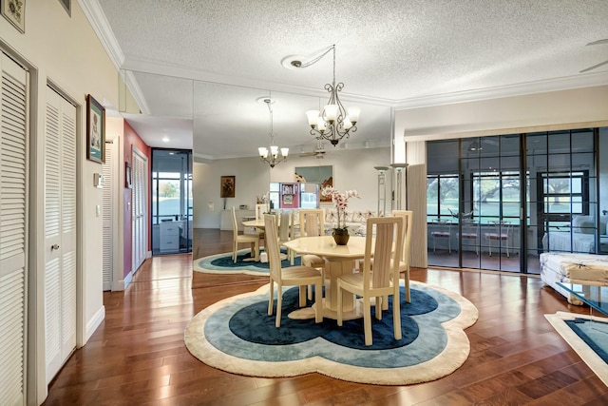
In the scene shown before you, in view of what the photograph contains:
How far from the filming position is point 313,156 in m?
5.07

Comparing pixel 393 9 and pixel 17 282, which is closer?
pixel 17 282

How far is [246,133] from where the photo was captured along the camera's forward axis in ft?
15.4

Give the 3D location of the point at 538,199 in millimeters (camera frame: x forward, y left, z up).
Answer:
(4703, -3790, 61)

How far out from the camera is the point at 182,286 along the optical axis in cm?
401

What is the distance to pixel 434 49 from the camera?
3336mm

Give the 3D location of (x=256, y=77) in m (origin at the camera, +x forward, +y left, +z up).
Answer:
(4.05, 0.65, 1.75)

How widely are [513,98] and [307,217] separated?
3.73m

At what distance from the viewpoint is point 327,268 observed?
3.00 m

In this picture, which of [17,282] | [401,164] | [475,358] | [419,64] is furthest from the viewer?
[401,164]

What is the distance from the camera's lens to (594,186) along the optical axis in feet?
14.4

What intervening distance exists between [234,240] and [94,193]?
2.19m

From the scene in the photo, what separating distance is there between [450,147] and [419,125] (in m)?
0.79

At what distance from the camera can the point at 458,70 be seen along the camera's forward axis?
3926 millimetres

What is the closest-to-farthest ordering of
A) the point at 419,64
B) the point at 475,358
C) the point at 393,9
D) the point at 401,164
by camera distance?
the point at 475,358 → the point at 393,9 → the point at 419,64 → the point at 401,164

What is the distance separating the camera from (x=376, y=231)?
7.56 ft

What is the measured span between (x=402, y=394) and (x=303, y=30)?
314cm

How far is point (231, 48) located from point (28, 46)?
79.1 inches

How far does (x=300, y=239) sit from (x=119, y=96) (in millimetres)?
2771

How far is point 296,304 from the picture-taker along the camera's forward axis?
3.23 m

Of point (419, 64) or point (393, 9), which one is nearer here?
point (393, 9)

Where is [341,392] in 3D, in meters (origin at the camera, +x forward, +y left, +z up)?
(1.80, -0.23, -1.17)

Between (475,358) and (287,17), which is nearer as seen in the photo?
(475,358)
